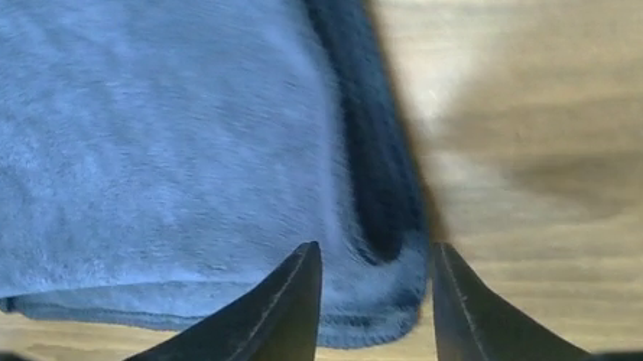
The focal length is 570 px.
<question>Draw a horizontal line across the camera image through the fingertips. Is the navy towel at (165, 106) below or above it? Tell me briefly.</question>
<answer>In the camera image, the navy towel at (165, 106) is above the fingertips.</answer>
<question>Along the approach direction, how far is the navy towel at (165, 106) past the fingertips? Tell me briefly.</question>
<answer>Roughly 7.3 centimeters ahead of the tips.</answer>
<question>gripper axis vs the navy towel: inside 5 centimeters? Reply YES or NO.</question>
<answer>NO</answer>
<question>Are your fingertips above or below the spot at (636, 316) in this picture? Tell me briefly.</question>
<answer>The fingertips appear above the spot at (636, 316) in the picture.</answer>
